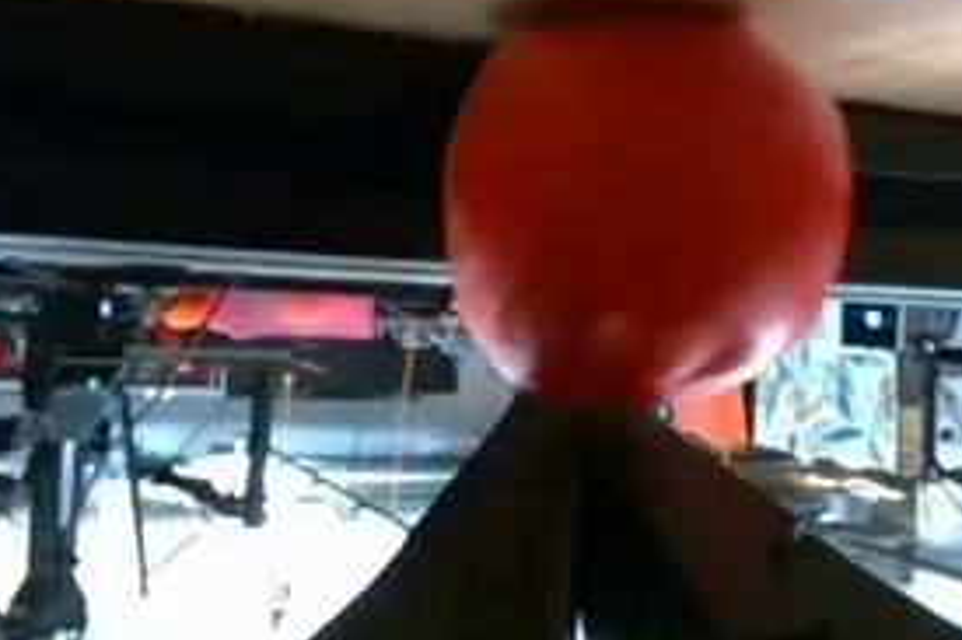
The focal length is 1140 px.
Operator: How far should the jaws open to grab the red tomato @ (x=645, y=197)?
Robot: approx. 3.2 cm
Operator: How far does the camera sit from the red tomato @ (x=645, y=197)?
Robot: approx. 8.2 cm
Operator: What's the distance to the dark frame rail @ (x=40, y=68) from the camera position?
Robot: approx. 9.7 cm
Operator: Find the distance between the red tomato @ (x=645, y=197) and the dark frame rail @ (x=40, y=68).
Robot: approx. 5.3 cm
